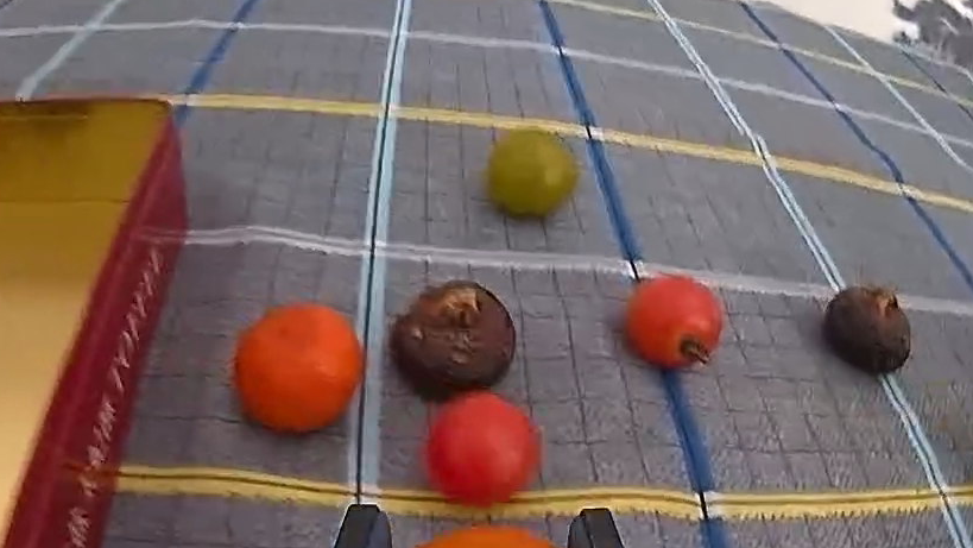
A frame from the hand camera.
Measure the straight-line distance from the brown fruit at (x=864, y=322) to the green fruit at (x=528, y=172). Give it in centimetres. A rough figure will do. Spell it out.

fifteen centimetres

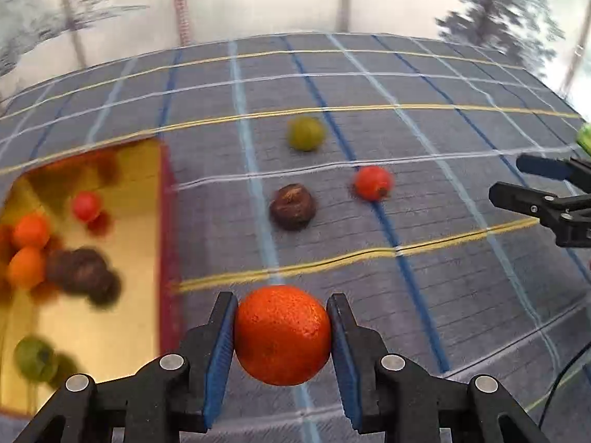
Measure the straight-line distance from the green fruit at (x=306, y=132) to the dark brown fruit at (x=294, y=205). Give it in centimetres. A rough figure will do. Spell it out.

ten centimetres

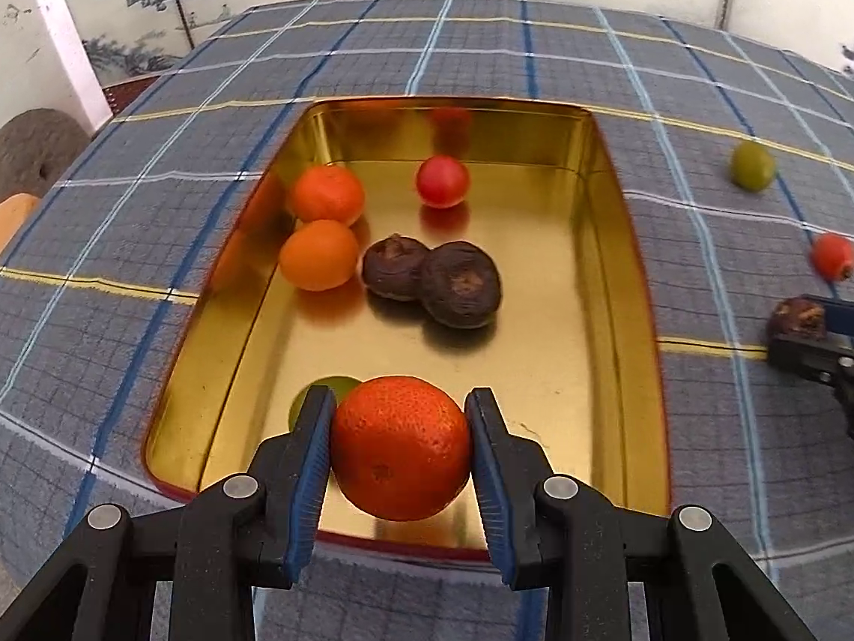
Measure the straight-line distance from the red tomato at (x=443, y=178) to the green fruit at (x=751, y=169). Give it in centimetres. A rough figure will do. Spell it out.

twenty-two centimetres

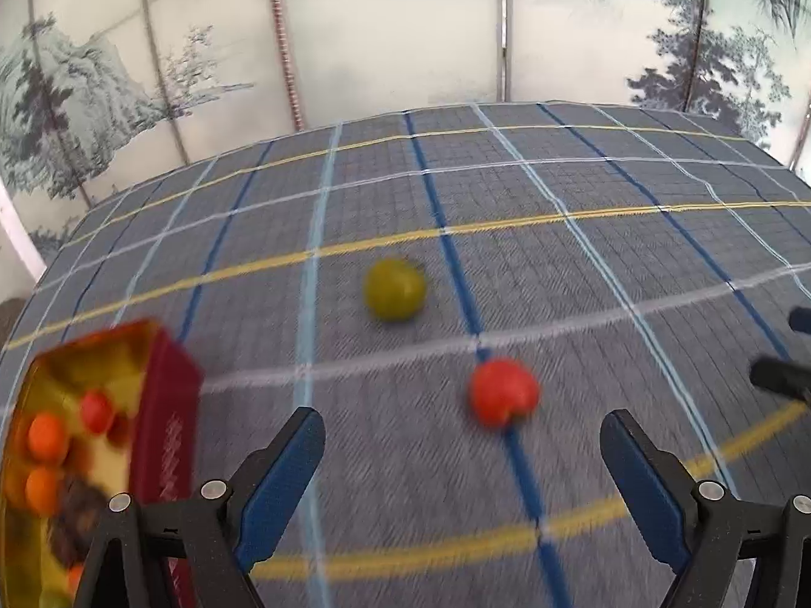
Measure the straight-line distance from the green fruit at (x=393, y=281) to the red tomato at (x=504, y=390). Give it in centimetres. A rough figure will do. Spell it out.

nine centimetres

